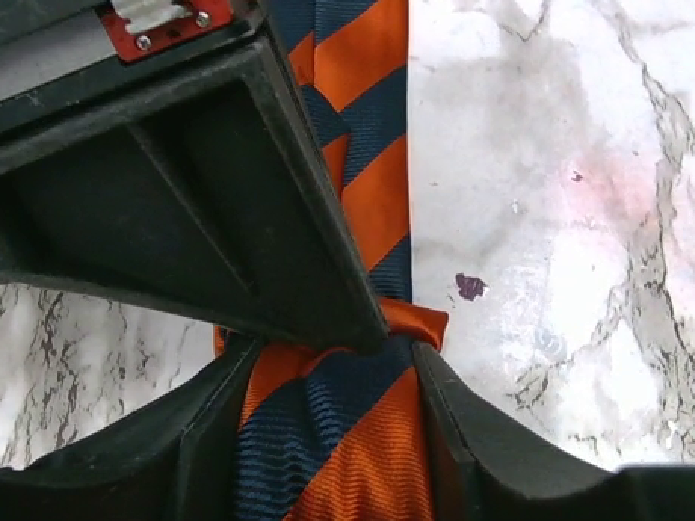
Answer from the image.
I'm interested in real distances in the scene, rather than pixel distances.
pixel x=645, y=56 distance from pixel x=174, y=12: 16.8 cm.
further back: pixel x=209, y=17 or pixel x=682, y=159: Pixel x=682, y=159.
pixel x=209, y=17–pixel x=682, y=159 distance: 15.6 cm.
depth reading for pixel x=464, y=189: 18.2 cm.
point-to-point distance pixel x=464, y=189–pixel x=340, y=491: 10.6 cm.
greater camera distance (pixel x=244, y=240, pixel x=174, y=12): Pixel x=244, y=240.
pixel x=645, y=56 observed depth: 19.6 cm.
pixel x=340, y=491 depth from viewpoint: 10.6 cm.
